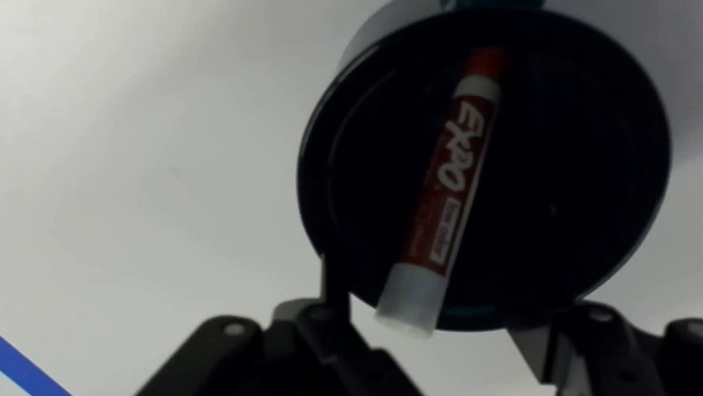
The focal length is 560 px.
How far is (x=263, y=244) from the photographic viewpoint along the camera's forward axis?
0.281m

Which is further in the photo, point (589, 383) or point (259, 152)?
point (259, 152)

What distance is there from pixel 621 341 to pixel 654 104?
6.7cm

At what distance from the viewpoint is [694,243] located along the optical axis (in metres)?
0.274

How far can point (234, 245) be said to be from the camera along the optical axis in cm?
28.2

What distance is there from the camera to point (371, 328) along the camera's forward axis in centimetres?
30.2

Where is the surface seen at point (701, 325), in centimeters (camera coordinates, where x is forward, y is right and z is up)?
(12.1, 7.4, -2.7)

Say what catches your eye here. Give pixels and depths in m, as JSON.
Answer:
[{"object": "red marker", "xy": [446, 188], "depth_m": 0.177}]

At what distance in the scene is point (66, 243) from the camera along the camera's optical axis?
0.934 ft

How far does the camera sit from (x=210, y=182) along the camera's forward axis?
0.266 meters

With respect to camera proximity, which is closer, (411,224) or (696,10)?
(411,224)

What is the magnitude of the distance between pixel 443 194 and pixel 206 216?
0.464 ft

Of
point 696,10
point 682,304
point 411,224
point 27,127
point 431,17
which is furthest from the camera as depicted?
point 682,304

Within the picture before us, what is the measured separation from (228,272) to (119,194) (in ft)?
0.223

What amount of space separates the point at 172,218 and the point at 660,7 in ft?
0.759

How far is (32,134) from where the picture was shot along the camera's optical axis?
25.7 cm

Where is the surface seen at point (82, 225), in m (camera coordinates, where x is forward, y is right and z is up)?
(0.279, -0.139, -0.014)

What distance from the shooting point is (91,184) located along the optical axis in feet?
0.880
